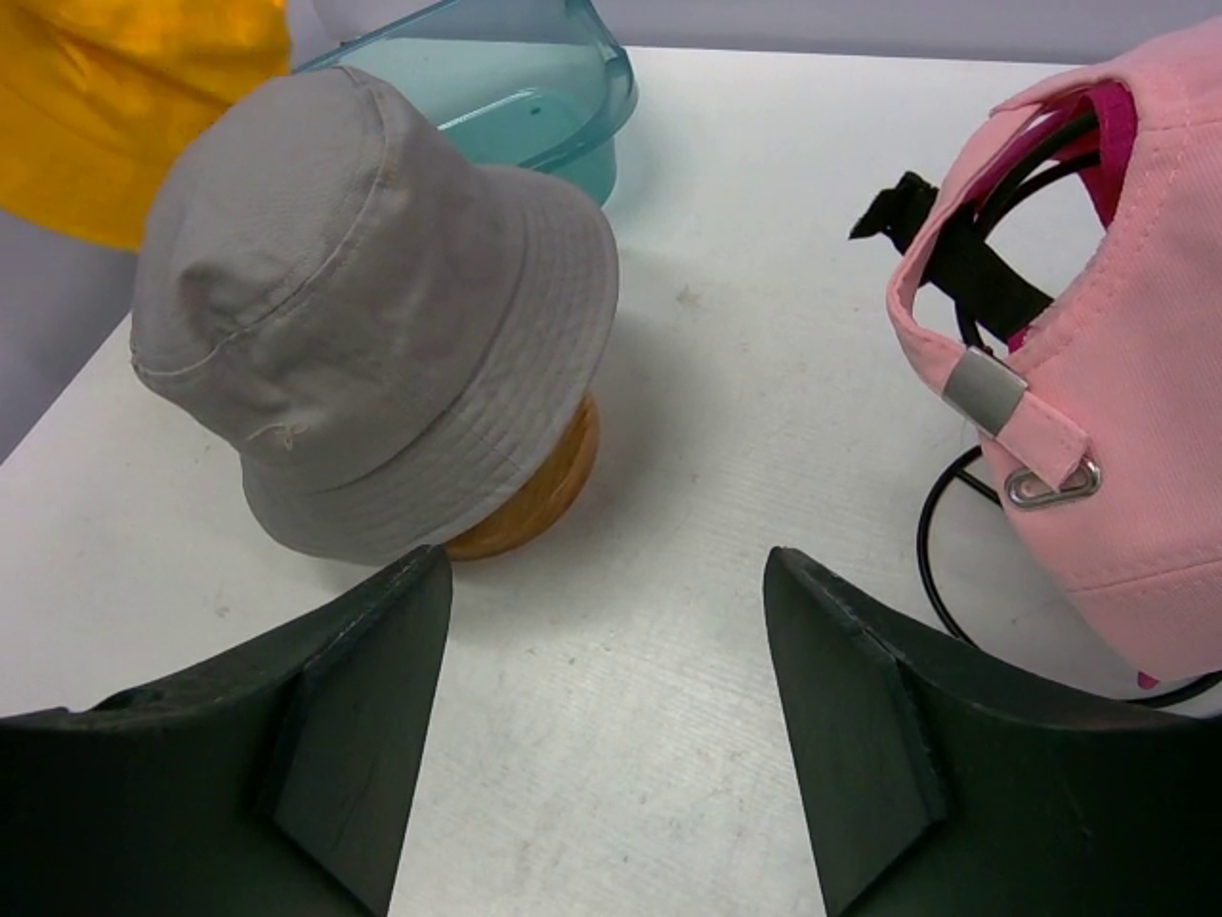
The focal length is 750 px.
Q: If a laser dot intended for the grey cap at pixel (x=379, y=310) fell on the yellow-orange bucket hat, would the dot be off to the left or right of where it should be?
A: Left.
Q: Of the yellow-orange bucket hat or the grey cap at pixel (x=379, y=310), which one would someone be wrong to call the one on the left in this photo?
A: The grey cap.
